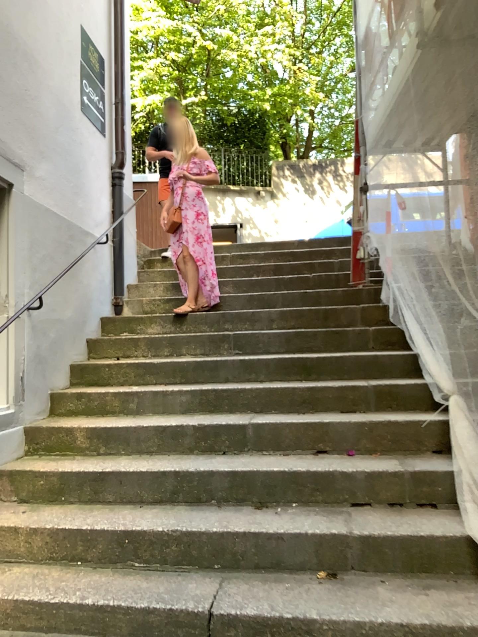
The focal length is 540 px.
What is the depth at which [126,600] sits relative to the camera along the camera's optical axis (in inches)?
81.3

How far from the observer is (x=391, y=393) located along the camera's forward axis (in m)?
3.27

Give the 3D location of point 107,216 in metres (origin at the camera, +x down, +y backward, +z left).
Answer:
(-0.90, -4.82, 1.20)

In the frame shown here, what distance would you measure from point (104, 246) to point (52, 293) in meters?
1.30

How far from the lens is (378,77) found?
4.05 m

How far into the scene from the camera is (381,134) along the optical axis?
12.9ft

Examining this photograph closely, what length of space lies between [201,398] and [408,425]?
125 cm

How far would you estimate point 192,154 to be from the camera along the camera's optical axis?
176 inches

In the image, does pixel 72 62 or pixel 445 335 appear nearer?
pixel 445 335

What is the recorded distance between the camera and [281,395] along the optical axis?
3.32 meters

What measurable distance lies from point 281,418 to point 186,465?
617 mm

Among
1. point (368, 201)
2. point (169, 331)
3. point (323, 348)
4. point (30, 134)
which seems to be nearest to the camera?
point (30, 134)

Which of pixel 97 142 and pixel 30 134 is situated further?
pixel 97 142

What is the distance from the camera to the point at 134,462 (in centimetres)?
284

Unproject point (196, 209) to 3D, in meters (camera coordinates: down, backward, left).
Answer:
(-0.90, -4.46, 0.36)

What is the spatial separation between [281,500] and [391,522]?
1.72ft

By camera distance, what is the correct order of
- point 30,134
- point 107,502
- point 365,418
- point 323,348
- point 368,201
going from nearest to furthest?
point 107,502 → point 365,418 → point 30,134 → point 323,348 → point 368,201

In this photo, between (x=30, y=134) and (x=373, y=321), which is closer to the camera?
(x=30, y=134)

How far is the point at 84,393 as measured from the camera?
3535 millimetres

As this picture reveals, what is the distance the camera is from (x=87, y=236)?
427cm

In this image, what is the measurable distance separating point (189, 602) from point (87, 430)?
136cm

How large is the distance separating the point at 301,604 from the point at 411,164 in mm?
2482

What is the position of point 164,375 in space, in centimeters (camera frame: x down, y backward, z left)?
(41, -369, 52)
